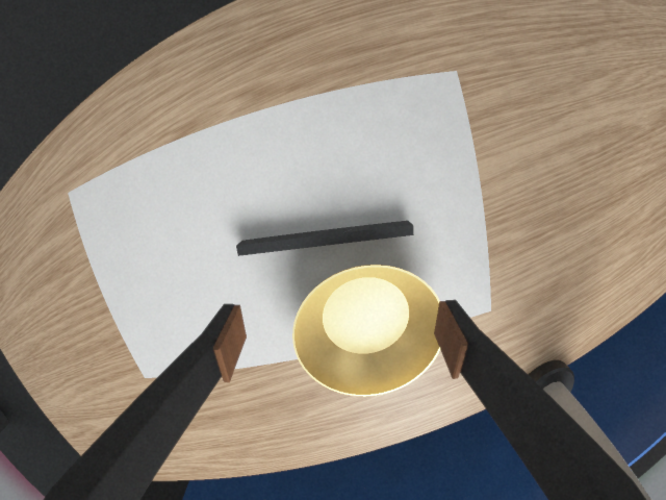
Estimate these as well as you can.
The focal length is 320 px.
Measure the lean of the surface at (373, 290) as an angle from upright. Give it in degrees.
90°
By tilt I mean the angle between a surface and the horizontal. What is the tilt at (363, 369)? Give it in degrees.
53°
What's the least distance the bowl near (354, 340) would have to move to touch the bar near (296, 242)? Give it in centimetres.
2.0 cm
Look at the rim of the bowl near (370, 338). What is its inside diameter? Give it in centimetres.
12.2 cm
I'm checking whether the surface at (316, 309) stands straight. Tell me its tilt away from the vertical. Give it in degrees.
39°
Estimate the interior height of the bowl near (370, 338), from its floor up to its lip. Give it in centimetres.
3.5 cm
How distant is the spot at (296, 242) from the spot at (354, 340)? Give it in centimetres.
10.9 cm
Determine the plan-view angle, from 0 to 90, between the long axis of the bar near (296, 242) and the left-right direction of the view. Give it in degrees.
7°
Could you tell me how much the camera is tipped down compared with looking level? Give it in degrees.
74°
